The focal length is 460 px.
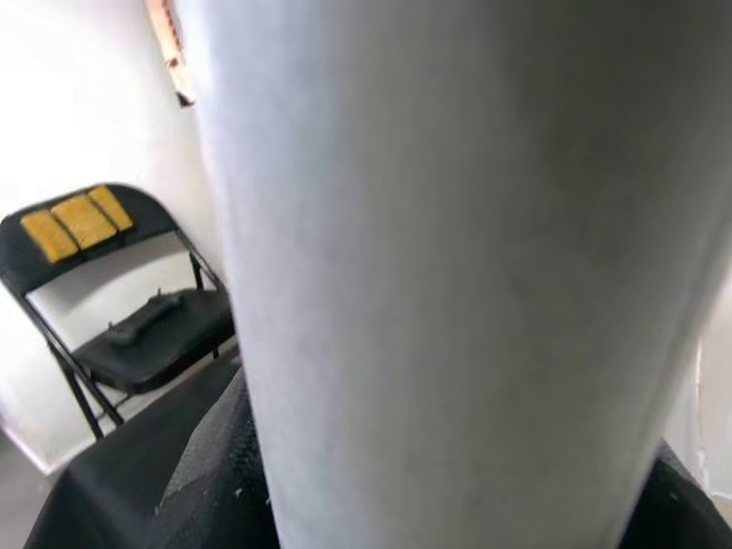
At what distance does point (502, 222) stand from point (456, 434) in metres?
0.03

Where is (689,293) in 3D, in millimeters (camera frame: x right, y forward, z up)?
(41, 59, -3)

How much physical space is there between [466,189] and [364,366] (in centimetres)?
2.4

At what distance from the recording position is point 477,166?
0.163ft

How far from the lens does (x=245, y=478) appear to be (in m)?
0.07

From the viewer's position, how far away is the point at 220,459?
6.5 centimetres

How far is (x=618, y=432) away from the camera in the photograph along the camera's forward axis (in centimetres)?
6.1

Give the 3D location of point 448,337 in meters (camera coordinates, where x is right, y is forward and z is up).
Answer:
(0.010, 0.055, -0.008)

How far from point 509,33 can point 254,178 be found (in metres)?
0.03

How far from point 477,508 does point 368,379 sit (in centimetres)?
2.5

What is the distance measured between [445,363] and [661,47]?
0.04 meters

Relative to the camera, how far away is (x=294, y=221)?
55mm

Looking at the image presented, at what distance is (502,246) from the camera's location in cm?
5.2

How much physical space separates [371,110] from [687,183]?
3.7 cm

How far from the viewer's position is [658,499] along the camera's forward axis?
65mm

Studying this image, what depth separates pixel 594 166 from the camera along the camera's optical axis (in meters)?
0.05

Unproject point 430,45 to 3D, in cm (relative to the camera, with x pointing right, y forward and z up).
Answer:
(0.7, 4.7, 2.3)

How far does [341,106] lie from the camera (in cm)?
5.0
